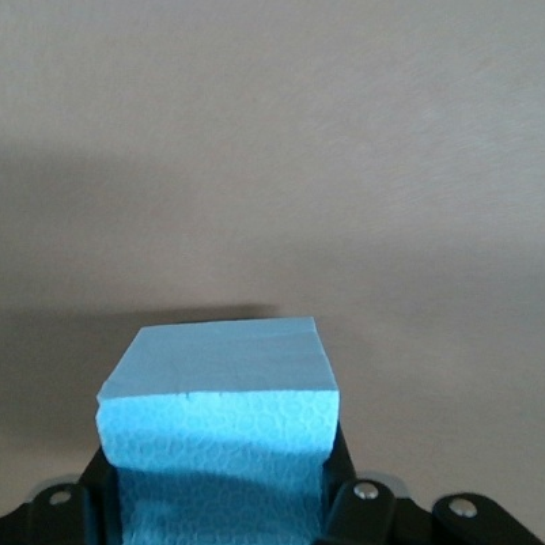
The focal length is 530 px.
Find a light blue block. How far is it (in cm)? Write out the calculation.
Pixel: (218, 412)
Endpoints: (102, 447), (332, 447)
Span in the image = 332 − 102 = 230 px
True span ≈ 5.7 cm
Distance from the camera = focal length × true span ÷ span in the image = 530 × 5.7 ÷ 230 = 13.1 cm
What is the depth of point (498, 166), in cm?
20.4
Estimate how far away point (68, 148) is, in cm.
19.4
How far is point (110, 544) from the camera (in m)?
0.124
